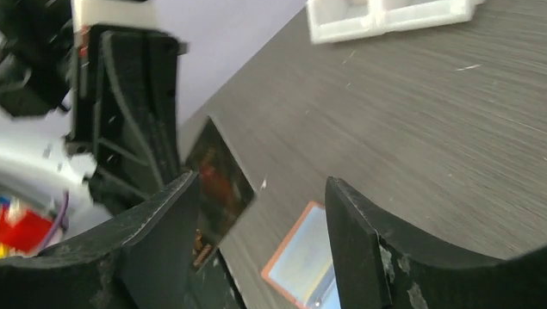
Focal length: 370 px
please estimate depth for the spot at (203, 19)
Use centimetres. 75.4
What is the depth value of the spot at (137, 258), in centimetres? 8.0
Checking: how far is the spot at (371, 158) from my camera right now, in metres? 0.437
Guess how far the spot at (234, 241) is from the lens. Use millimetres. 490
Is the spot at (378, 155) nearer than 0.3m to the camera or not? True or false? False
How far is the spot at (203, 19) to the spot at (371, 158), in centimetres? 49.8
